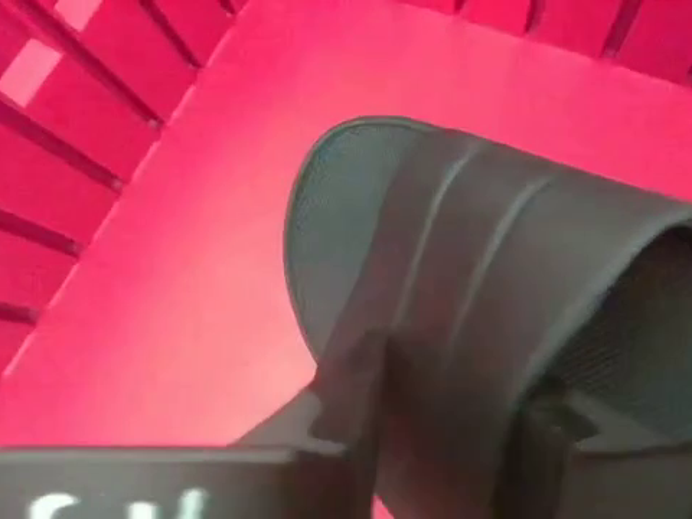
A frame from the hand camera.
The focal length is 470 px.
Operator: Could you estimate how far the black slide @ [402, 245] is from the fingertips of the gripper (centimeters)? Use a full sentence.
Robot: From the fingertips, the distance to the black slide @ [402, 245] comes to 2.4 cm.
